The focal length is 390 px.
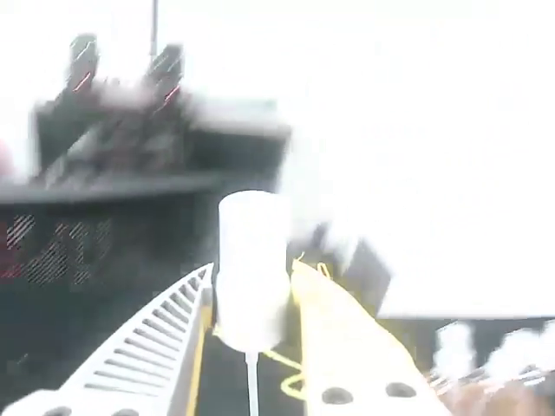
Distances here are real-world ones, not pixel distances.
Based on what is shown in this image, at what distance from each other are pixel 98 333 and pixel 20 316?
10.8cm

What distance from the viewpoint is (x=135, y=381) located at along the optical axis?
3.11 inches

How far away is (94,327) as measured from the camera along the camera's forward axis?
0.51 metres

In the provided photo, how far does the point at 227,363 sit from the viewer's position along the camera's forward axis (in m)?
0.47

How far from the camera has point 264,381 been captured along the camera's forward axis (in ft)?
1.46

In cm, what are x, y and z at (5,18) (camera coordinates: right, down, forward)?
(-71.0, -49.7, 101.6)

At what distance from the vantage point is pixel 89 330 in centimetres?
50.0

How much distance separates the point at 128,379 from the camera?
79 mm

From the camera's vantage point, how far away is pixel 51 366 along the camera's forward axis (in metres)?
0.44

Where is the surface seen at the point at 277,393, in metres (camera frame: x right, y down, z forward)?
(0.002, 0.204, 0.432)

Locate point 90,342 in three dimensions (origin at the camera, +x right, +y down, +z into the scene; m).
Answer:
(-0.228, 0.165, 0.482)

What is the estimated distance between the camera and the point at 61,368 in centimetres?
44.0

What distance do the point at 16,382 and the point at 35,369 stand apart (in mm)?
23

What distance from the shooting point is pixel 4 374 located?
421mm
